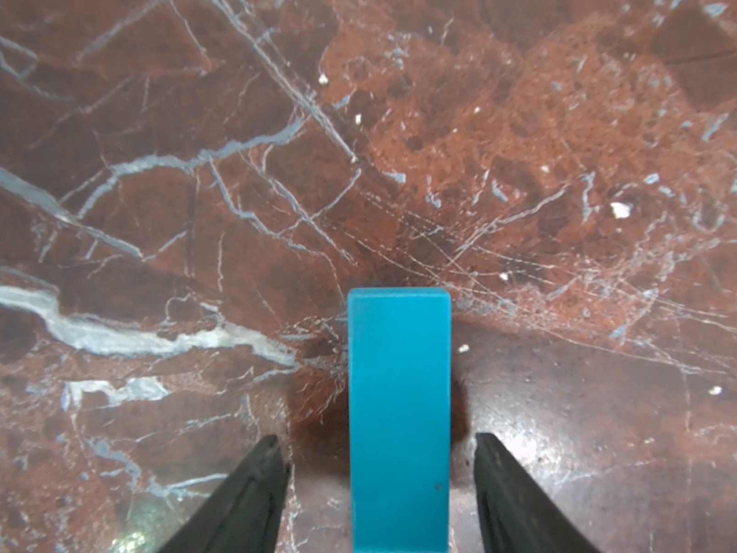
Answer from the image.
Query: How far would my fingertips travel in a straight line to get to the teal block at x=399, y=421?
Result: 1.4 centimeters
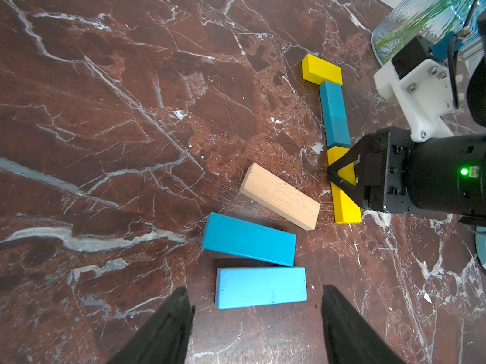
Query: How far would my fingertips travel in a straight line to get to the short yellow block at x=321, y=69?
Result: 29.4 centimeters
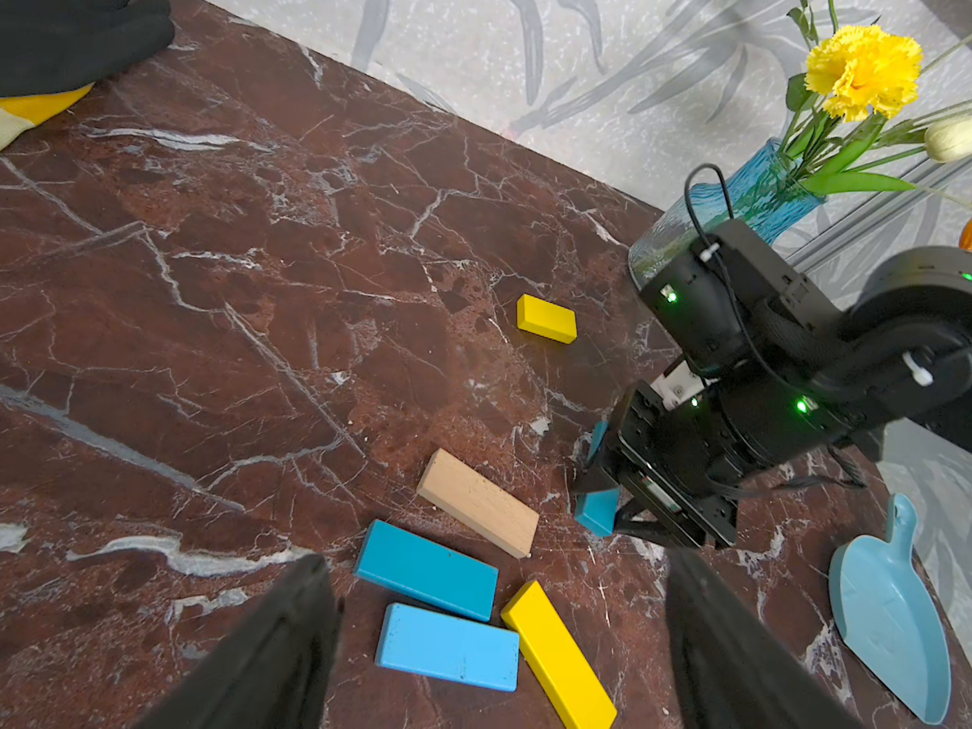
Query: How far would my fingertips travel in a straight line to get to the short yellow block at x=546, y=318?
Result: 36.5 centimeters
